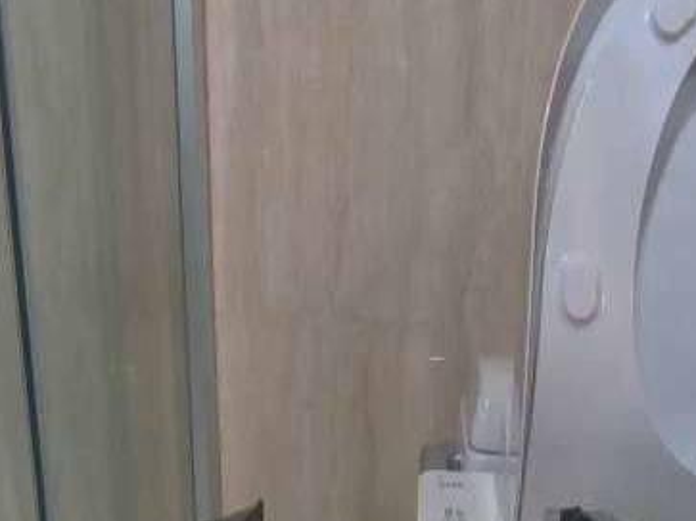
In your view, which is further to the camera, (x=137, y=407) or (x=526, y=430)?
(x=137, y=407)

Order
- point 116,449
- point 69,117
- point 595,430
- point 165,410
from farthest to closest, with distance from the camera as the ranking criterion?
point 165,410 > point 116,449 > point 69,117 > point 595,430

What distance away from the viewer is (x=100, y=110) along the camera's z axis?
0.670m

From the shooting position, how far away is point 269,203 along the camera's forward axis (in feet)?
2.940

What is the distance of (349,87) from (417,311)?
251mm

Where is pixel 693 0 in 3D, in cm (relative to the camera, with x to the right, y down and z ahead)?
(31.6, -17.9, 56.5)

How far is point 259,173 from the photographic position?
35.23 inches

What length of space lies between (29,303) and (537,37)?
0.655 metres

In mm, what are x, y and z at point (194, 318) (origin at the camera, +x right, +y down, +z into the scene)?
(-210, 61, 867)

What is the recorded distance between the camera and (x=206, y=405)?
893 millimetres

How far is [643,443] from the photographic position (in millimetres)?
513

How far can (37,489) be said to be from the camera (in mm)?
484

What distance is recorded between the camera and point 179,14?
0.834 metres

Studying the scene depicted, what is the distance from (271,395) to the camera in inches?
35.92

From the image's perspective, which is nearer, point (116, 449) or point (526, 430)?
point (526, 430)

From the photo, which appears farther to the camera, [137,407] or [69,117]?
[137,407]

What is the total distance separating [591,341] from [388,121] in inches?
16.99

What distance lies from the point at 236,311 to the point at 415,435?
0.292 m

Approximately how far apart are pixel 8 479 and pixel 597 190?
1.682 feet

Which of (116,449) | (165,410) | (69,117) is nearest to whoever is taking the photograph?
(69,117)

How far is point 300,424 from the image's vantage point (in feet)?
2.988

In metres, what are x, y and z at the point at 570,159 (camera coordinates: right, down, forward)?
(0.204, -0.070, 0.568)

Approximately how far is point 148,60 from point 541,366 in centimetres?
54.0
